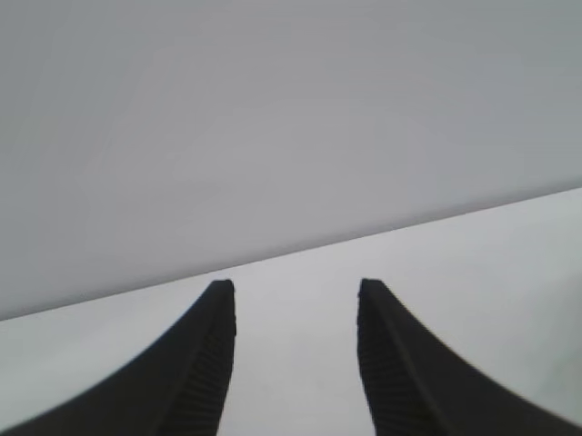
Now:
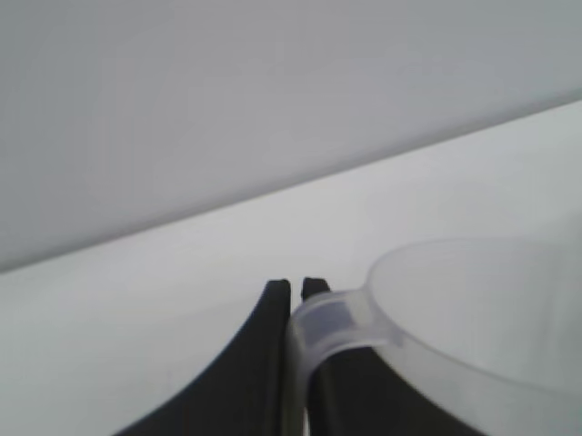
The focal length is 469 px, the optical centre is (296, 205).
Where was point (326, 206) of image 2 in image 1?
[379, 263]
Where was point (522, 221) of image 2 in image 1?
[536, 283]
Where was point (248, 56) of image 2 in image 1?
[330, 148]
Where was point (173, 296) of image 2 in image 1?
[262, 324]
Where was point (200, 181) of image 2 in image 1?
[280, 238]
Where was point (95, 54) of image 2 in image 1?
[226, 142]
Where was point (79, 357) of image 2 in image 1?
hidden
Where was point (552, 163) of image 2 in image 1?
[560, 241]
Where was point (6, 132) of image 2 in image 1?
[154, 192]
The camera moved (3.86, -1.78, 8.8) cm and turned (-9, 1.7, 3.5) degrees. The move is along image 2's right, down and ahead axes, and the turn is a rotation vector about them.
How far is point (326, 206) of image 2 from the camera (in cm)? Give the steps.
Same point in image 1: (379, 263)
Lens distortion: small
Without the rotation = (379, 263) rotated by (9, -1.7, -3.5) degrees = (365, 184)
Disparity in x = 365 - 326 = 39 px
Pixels from centre = 365 - 296 = 69 px
Depth = (focal length * move right - pixels from centre * move ahead) / disparity = (469 * 3.86 - 69 * 8.8) / 39 = (1810.34 - 607.2) / 39 = 1203.14 / 39 = 30.8 cm
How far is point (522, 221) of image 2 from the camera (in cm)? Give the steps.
Same point in image 1: (536, 283)
Lens distortion: small
Without the rotation = (536, 283) rotated by (9, -1.7, -3.5) degrees = (518, 194)
Disparity in y = 194 - 221 = -27 px
Pixels from centre = 194 - 205 = -11 px
Depth = (focal length * move down - pixels from centre * move ahead) / disparity = (469 * (-1.78) - (-11) * 8.8) / (-27) = (-834.82 - (-96.8)) / (-27) = -738.02 / (-27) = 27.3 cm
